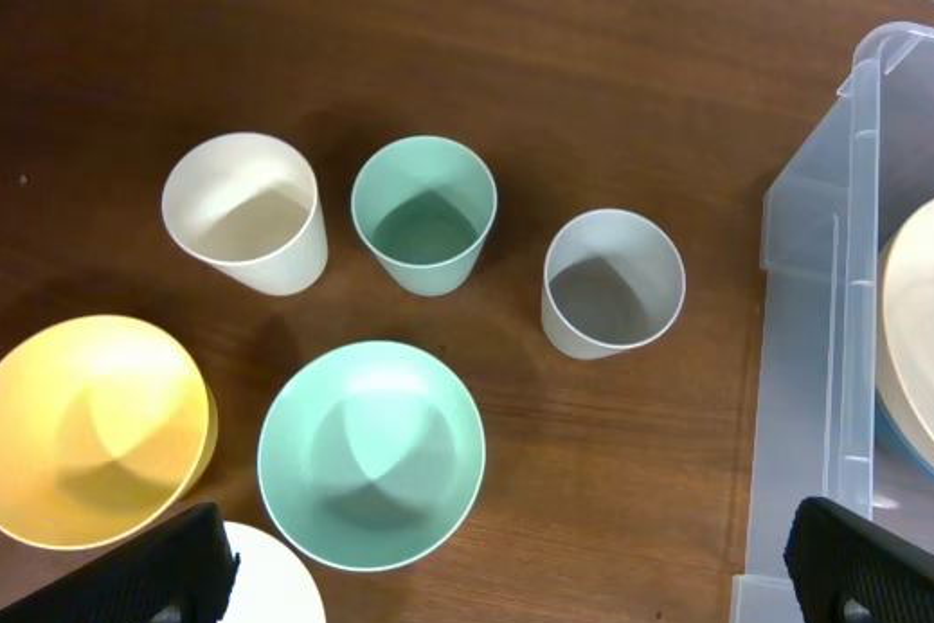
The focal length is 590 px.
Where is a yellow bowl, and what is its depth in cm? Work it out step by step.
Position in the image: (92, 425)
Endpoints: (15, 350), (154, 515)
Size in the image = √((154 - 15)² + (515 - 350)²) = 216 px
Actual size ≈ 11.7 cm
Distance from the camera = focal length × actual size / size in the image = 590 × 11.7 / 216 = 32.0 cm
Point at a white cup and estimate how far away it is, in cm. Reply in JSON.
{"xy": [612, 269], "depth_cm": 37.4}
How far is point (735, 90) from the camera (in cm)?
45.3
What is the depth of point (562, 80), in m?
0.441
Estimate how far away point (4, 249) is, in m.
0.372
